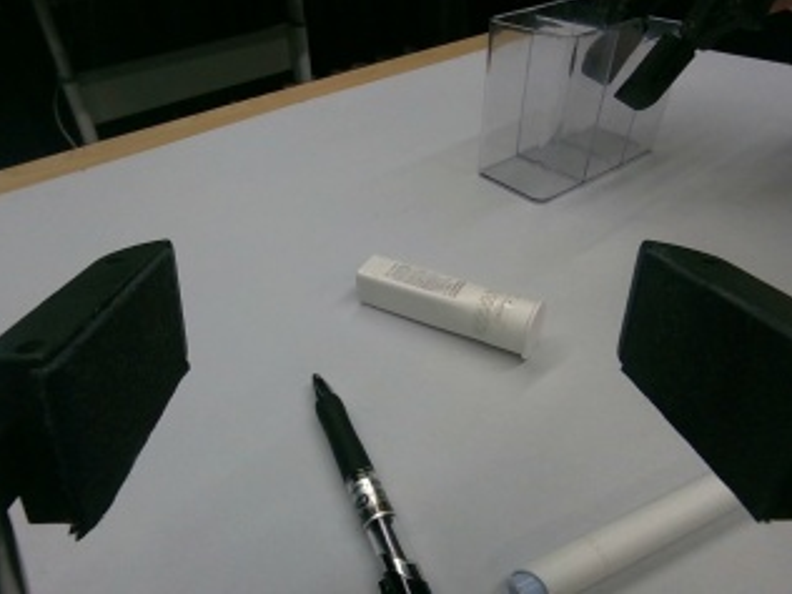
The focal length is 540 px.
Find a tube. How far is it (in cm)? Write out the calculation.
Position in the image: (449, 302)
Edges: (357, 278), (537, 332)
Size in pixels = √((537 - 357)² + (332 - 278)²) = 188 px
True size ≈ 8.9 cm
Distance from the camera = focal length · true size / size in pixels = 540 · 8.9 / 188 = 25.6 cm
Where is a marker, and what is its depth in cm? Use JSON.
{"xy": [637, 540], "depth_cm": 16.9}
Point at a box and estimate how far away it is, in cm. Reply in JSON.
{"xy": [562, 111], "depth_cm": 31.7}
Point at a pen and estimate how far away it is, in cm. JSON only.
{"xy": [357, 474], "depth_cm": 19.2}
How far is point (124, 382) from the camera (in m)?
0.079
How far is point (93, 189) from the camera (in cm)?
40.0
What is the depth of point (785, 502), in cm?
7.1
